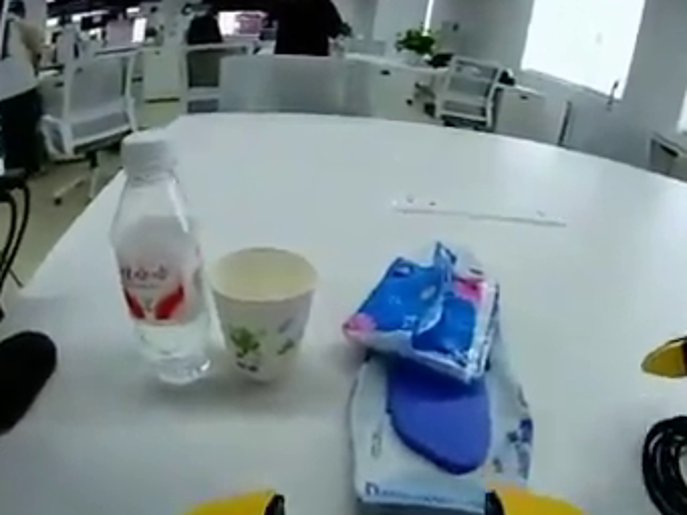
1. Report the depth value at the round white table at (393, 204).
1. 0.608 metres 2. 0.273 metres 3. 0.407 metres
1
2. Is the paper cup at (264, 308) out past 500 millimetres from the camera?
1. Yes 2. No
2
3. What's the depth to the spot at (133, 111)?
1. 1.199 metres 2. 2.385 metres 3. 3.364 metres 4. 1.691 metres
2
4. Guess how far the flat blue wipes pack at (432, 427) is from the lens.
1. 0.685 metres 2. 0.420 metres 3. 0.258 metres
3
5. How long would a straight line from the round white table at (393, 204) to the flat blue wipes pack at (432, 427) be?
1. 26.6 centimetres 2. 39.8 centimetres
2
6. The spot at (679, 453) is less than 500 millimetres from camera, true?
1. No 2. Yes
2
